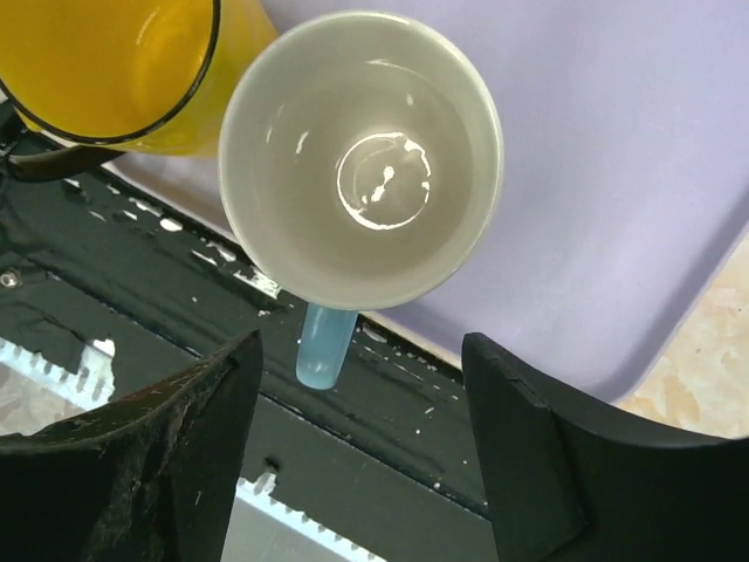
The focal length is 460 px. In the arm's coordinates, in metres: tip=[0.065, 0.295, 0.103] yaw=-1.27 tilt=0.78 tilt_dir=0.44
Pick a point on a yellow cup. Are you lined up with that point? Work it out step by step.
Yellow cup: at (134, 75)
Going straight down, the gripper lands at: (389, 304)
Offset right in the image ≈ -0.127 m
Offset up in the image ≈ 0.115 m
Image right, in the arm's axes = (cos(yaw), sin(yaw)) = (cos(-1.27), sin(-1.27)) = (0.296, -0.955)
Image up, in the arm's axes = (-sin(yaw), cos(yaw)) = (0.955, 0.296)
Move = offset right · image right + offset up · image up = -0.127 · (0.296, -0.955) + 0.115 · (0.955, 0.296) = (0.072, 0.155) m
New position = tip + move = (0.065, 0.295) + (0.072, 0.155) = (0.137, 0.450) m
Length of the move = √(0.072² + 0.155²) = 0.171 m
Lined up (within 0.02 m)? 0.171 ≥ 0.02, so no
